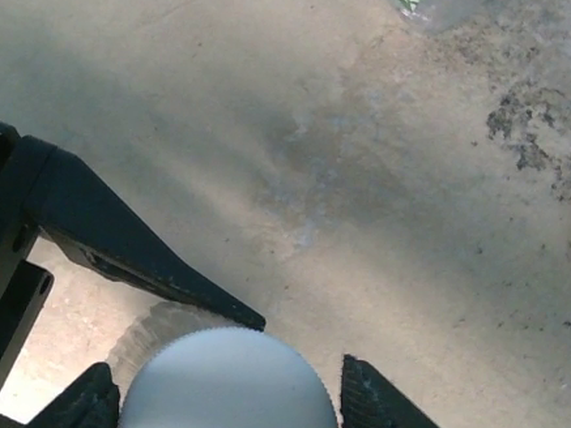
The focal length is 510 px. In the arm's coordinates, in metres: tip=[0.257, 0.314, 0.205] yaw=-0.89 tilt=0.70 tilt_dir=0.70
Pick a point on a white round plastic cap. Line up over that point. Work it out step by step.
White round plastic cap: at (229, 427)
Spot straight below the gripper: (230, 389)
Gap right in the picture: about 0.000 m
Gap up in the picture: about -0.006 m
Picture right, in the arm's axes = (cos(yaw), sin(yaw)) = (cos(-0.89), sin(-0.89)) = (0.629, -0.777)
Picture up, in the arm's axes = (-sin(yaw), cos(yaw)) = (0.777, 0.629)
Move = gap right * picture right + gap up * picture up = 0.000 * (0.629, -0.777) + (-0.006) * (0.777, 0.629) = (-0.005, -0.004) m
Target = tip + move = (0.257, 0.314) + (-0.005, -0.004) = (0.252, 0.310) m
Length of the move = sqrt((-0.005)^2 + (-0.004)^2) = 0.006 m
Already lined up (within 0.02 m)? 0.006 < 0.02, so yes
